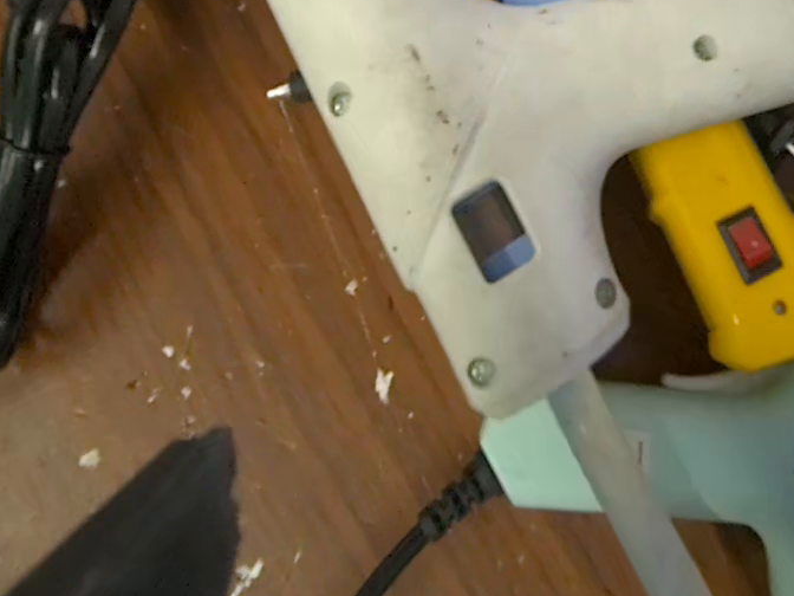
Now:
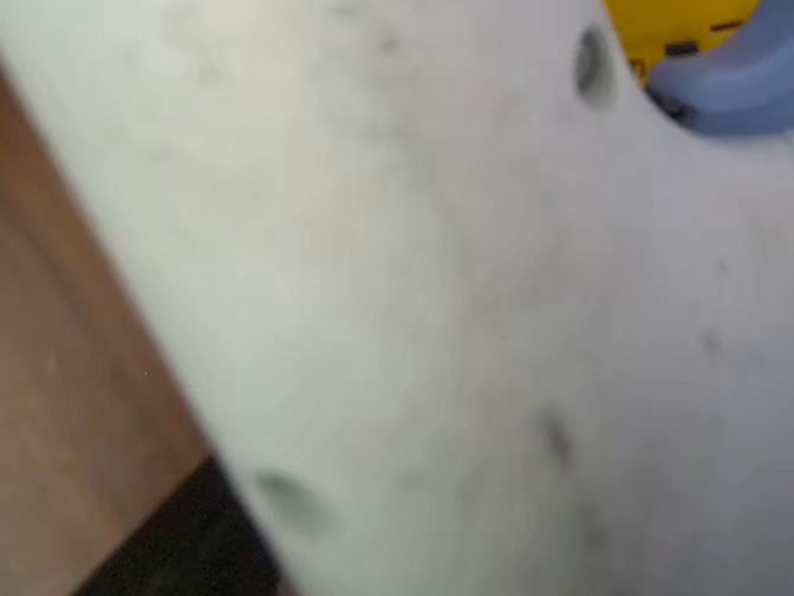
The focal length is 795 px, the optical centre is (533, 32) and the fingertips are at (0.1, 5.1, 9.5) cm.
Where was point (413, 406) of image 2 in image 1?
[369, 42]
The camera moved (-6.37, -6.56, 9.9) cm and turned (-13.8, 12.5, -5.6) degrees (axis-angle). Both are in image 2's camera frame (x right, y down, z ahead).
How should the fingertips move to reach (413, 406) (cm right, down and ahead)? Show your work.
Same point in image 1: (369, 42)
Lens distortion: small
Corrected for the turn = (369, 42) rotated by (13.8, -12.5, 5.6) degrees = (177, -187)
Disparity in y = -187 - 406 = -593 px
Pixels from centre = -187 - 32 = -219 px
Depth = (focal length * move down - pixels from centre * move ahead) / disparity = (795 * (-6.56) - (-219) * 9.9) / (-593) = (-5215.2 - (-2168.1)) / (-593) = -3047.1 / (-593) = 5.1 cm
Right of the camera = (x - centre x) * depth / focal length = (413 - 533) * 5.1 / 795 = -0.8 cm
Down from the camera = (y - centre y) * depth / focal length = (406 - 32) * 5.1 / 795 = 2.4 cm
From the fingertips = (right, down, depth) - fingertips = (-0.8, 2.4, 5.1) - (0.1, 5.1, 9.5) = (-0.9, -2.7, -4.4) cm
Between the fingers? no
